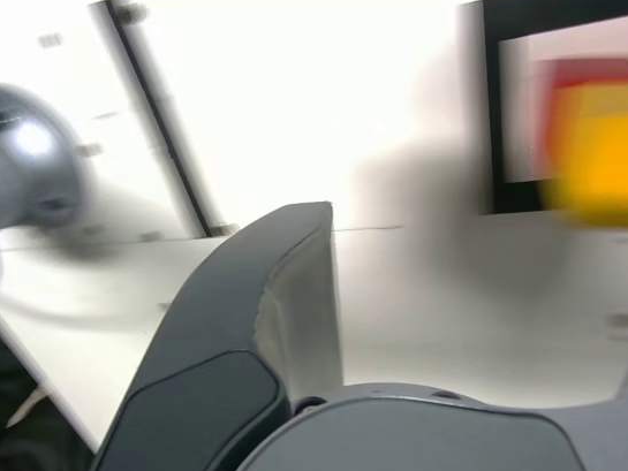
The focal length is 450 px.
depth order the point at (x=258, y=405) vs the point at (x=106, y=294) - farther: the point at (x=106, y=294)
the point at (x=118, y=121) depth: 28 cm
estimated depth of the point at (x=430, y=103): 22 cm
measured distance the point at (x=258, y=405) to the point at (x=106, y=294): 36 cm
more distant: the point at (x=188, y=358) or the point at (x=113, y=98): the point at (x=113, y=98)
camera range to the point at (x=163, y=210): 31 cm
